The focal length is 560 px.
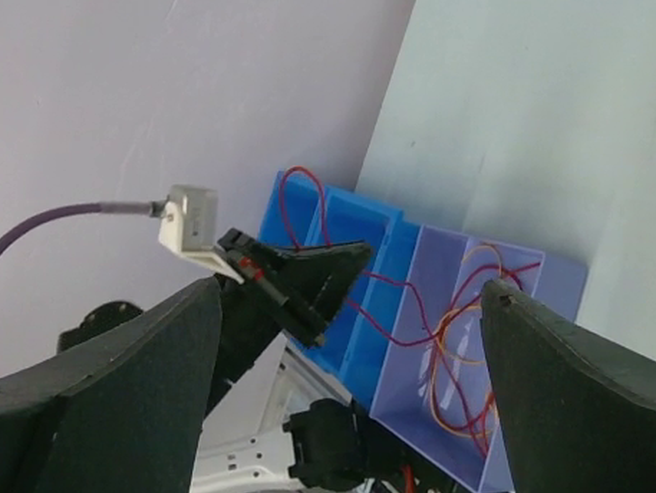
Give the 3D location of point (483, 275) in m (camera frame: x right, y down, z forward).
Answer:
(0.176, 0.032, 0.632)

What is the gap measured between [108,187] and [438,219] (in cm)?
43.6

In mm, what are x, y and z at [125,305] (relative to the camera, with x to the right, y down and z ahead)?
(-131, 38, 372)

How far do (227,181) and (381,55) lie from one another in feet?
1.064

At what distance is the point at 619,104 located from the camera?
1.744 ft

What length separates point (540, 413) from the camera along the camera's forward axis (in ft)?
0.330

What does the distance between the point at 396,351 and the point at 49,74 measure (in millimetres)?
531

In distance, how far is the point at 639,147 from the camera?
1.658 feet

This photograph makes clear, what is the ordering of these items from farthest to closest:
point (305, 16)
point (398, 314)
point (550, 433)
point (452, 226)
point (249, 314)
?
point (305, 16) → point (452, 226) → point (398, 314) → point (249, 314) → point (550, 433)

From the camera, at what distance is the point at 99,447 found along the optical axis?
81 mm

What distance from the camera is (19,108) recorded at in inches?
26.76

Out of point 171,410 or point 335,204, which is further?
point 335,204

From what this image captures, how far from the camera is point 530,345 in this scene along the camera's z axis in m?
0.105

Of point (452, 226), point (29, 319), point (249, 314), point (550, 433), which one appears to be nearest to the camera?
point (550, 433)

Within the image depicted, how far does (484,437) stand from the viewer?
582 mm

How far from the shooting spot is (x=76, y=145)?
721 millimetres

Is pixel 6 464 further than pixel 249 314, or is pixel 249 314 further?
pixel 249 314

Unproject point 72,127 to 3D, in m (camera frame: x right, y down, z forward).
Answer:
(-0.321, -0.150, 0.713)

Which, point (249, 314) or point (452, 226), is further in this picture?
point (452, 226)

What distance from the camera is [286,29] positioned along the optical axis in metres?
0.810

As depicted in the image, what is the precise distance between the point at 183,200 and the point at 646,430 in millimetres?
348

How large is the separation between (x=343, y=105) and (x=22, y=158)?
459 millimetres

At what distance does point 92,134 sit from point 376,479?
56.8cm
